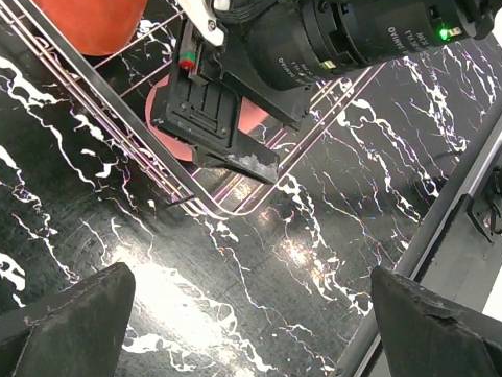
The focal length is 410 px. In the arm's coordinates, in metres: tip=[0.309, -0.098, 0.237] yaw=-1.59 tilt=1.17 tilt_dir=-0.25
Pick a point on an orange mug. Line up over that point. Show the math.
Orange mug: pixel (96, 18)
Where the gripper would land: (126, 300)
Error right in the image ≈ -0.056 m
Error up in the image ≈ 0.198 m
Image right, in the arm's axes = (cos(yaw), sin(yaw)) = (cos(-1.59), sin(-1.59)) = (-0.019, -1.000)
Image up, in the arm's axes = (-sin(yaw), cos(yaw)) = (1.000, -0.019)
Move = error right × image right + error up × image up = -0.056 × (-0.019, -1.000) + 0.198 × (1.000, -0.019) = (0.199, 0.052) m
Target = tip + move = (0.309, -0.098) + (0.199, 0.052) = (0.508, -0.046) m
Length of the move = √(0.199² + 0.052²) = 0.206 m
Already lined up (within 0.02 m)? 0.206 ≥ 0.02, so no
